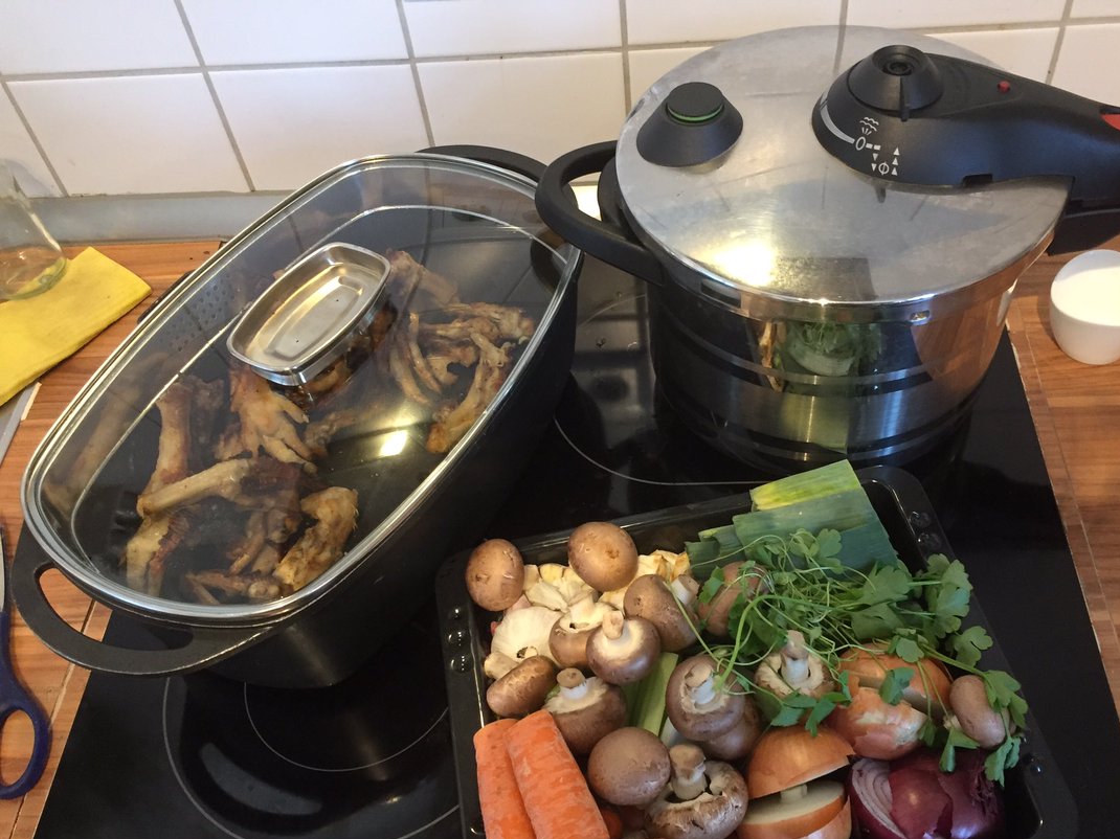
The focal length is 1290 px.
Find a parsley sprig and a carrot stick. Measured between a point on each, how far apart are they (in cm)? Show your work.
Parsley sprig: at (863, 626), depth ≈ 62.9 cm
Carrot stick: at (507, 818), depth ≈ 59.4 cm
Difference across the image ≈ 19.0 cm
Depth difference = 62.9 − 59.4 = 3.5 cm
Total distance = √(difference across the image² + depth difference²) = √(19.0² + 3.5²) = 19.3 cm
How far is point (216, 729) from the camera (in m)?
0.705
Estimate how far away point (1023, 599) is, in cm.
71.3
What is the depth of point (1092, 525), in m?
0.743
